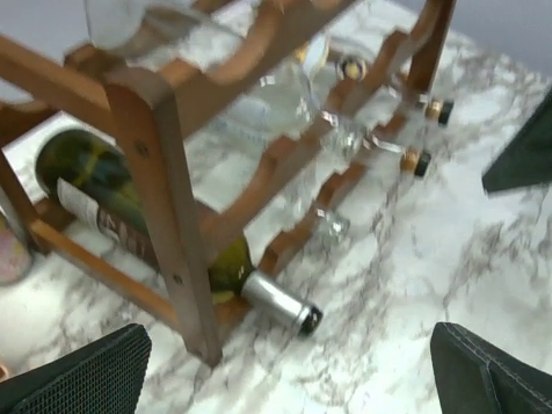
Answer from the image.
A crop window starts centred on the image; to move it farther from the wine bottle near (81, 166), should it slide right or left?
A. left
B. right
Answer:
B
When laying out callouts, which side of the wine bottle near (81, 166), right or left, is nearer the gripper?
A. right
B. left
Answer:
A
